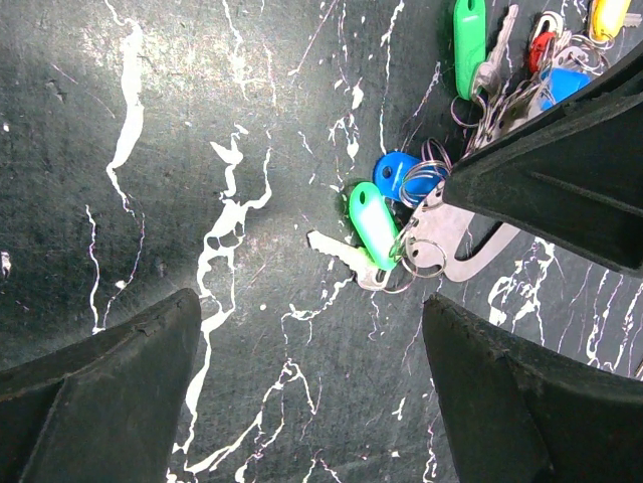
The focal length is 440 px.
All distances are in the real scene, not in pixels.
Euclidean distance the spot at pixel column 113, row 301 to the spot at pixel column 426, row 59: 17 centimeters
Euclidean distance the spot at pixel column 548, row 122 to the spot at pixel column 353, row 183: 8 centimeters
Euclidean distance the spot at pixel column 39, row 268 to the spot at pixel column 489, row 457: 15 centimeters
depth to the spot at pixel column 426, row 59: 20 centimeters
the spot at pixel column 562, row 140 distance from lens: 15 centimeters
